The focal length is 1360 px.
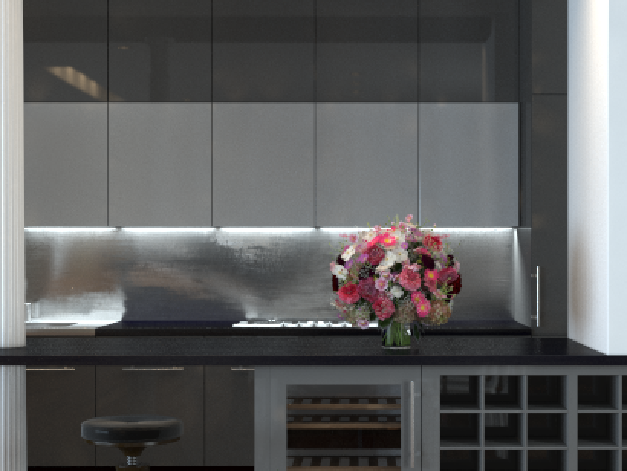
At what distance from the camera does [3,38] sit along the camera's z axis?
5639 millimetres

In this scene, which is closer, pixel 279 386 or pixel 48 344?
pixel 279 386

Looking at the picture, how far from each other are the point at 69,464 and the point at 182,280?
136cm

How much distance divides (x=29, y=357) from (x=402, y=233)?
1531mm

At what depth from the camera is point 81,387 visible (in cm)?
747

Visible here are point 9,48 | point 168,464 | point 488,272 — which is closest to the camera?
point 9,48

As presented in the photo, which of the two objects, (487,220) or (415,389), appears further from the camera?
(487,220)

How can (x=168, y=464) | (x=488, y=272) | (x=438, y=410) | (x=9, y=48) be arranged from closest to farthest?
1. (x=438, y=410)
2. (x=9, y=48)
3. (x=168, y=464)
4. (x=488, y=272)

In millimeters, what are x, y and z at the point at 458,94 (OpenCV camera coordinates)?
(837, -818, 7827)

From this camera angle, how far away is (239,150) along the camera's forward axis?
7868 millimetres

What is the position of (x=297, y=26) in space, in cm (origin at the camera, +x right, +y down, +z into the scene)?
(-9, -121, 786)

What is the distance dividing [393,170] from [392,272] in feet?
8.16

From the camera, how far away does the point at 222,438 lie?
744cm

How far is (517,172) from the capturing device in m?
7.81

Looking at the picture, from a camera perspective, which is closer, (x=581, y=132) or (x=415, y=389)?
(x=415, y=389)

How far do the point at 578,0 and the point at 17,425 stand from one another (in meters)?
2.98

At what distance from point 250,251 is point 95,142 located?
44.4 inches

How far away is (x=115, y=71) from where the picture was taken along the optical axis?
790 centimetres

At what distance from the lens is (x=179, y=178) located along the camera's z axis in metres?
7.88

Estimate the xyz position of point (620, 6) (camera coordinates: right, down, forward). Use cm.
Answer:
(117, -87, 514)

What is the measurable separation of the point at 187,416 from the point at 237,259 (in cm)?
118

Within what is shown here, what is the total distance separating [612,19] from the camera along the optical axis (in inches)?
202

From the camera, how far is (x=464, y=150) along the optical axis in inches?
308
